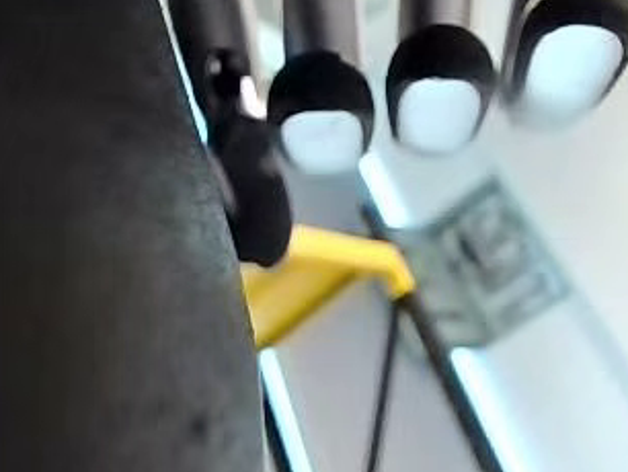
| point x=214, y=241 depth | 6.1 centimetres |
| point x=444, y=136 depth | 12.5 centimetres |
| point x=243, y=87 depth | 11.6 centimetres |
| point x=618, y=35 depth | 9.9 centimetres |
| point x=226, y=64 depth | 11.4 centimetres |
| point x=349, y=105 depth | 11.6 centimetres |
